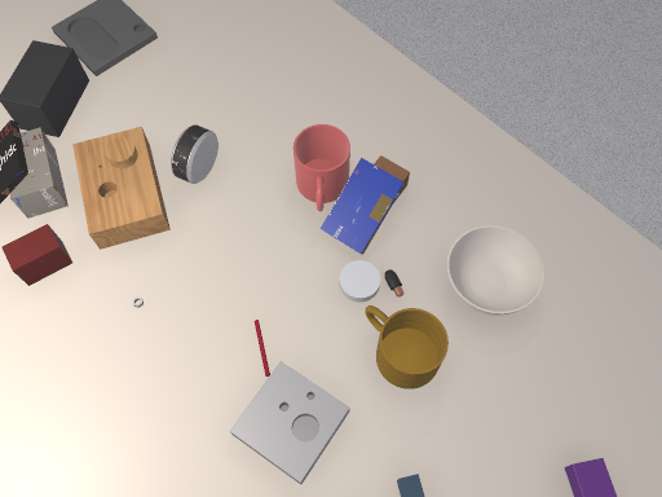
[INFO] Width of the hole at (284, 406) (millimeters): 12
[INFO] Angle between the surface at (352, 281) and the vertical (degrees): 90
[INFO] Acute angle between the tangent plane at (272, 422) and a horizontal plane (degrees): 0
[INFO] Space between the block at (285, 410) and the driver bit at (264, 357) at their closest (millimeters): 5
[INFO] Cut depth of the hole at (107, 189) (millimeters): 24
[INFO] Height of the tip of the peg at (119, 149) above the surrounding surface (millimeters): 18
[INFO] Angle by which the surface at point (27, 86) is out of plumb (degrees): 90
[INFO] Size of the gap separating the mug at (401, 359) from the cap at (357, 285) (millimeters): 29
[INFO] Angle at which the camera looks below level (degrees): 64
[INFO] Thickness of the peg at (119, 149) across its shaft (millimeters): 43
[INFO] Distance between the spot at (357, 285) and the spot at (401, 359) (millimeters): 120
